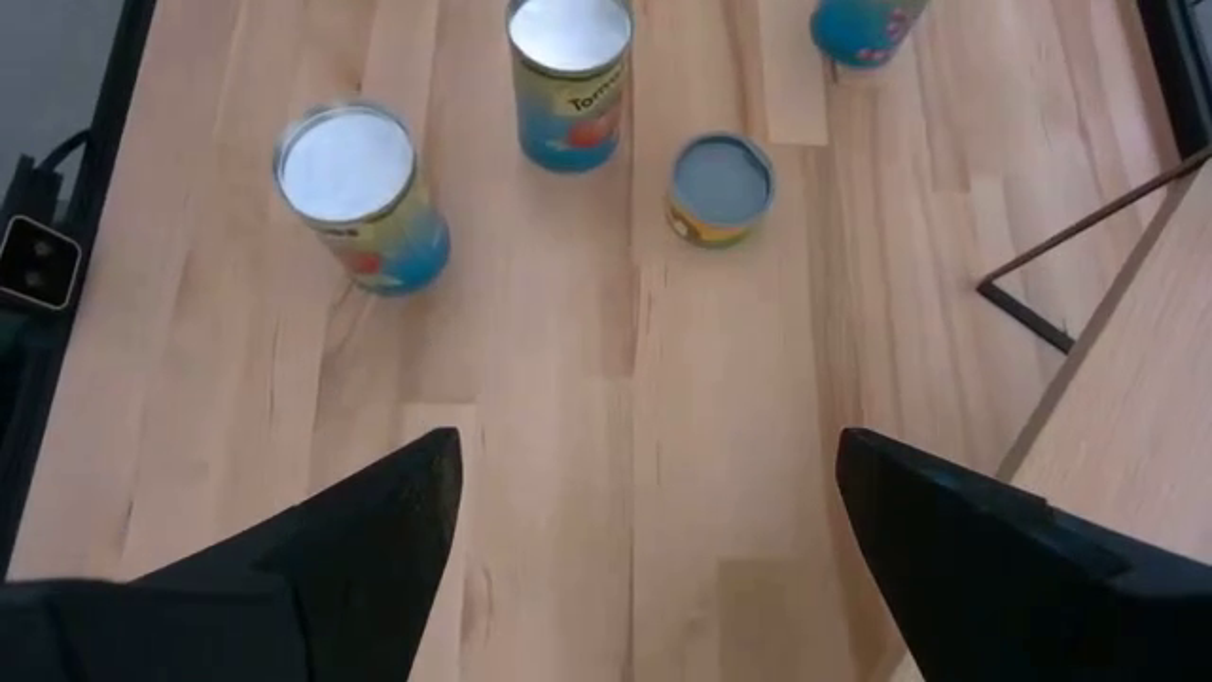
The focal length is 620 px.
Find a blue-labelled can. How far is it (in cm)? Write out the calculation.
Location: (860, 27)
Opposite edges: (813, 34), (906, 34)
Apparent span = 906 - 813 = 93 px
Physical span ~ 6.1 cm
Depth = focal length * physical span / apparent span = 620 * 6.1 / 93 = 40.7 cm
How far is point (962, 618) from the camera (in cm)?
7.7
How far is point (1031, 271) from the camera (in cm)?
40.3
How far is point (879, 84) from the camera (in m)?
0.439
